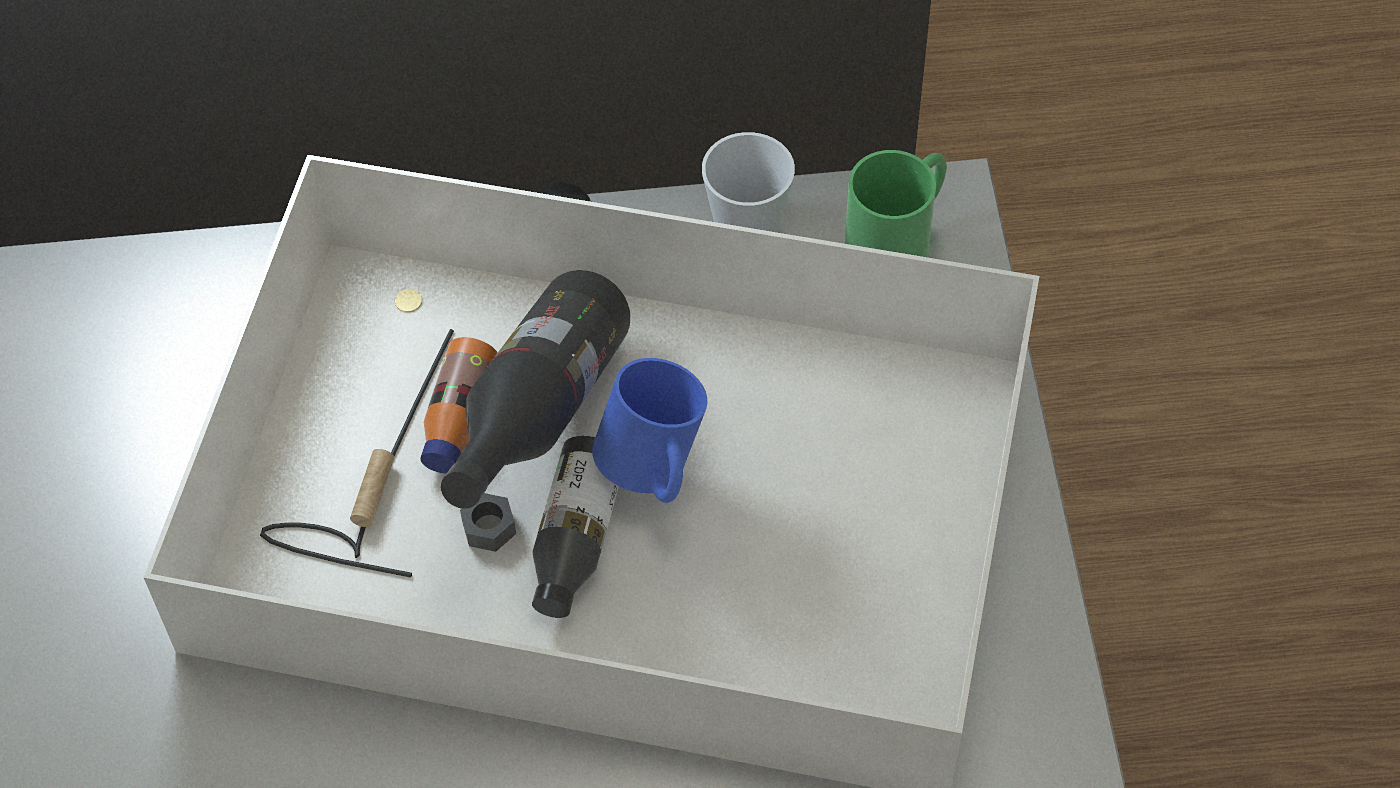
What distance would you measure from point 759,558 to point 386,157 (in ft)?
2.699

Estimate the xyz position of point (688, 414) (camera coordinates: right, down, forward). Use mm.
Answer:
(-9, 16, 1849)

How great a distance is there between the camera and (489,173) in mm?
2531

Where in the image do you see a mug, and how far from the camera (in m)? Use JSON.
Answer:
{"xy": [644, 442], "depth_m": 1.798}

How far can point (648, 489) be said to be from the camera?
1835 millimetres

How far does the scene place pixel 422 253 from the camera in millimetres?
2015

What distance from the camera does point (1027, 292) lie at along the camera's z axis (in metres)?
1.879

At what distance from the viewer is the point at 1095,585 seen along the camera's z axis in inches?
101.80

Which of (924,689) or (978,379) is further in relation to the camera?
(978,379)

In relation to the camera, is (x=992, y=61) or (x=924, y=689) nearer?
(x=924, y=689)

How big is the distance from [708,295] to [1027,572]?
1.161 ft

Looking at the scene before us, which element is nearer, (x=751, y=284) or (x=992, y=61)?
(x=751, y=284)

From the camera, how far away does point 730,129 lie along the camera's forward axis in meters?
2.512

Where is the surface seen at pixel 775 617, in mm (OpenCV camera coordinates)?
(58, 173, 1835)

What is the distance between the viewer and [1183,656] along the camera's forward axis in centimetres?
253.8

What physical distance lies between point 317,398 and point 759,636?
0.422 meters

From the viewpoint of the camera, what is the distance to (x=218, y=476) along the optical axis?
72.56 inches

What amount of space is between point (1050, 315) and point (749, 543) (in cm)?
100.5
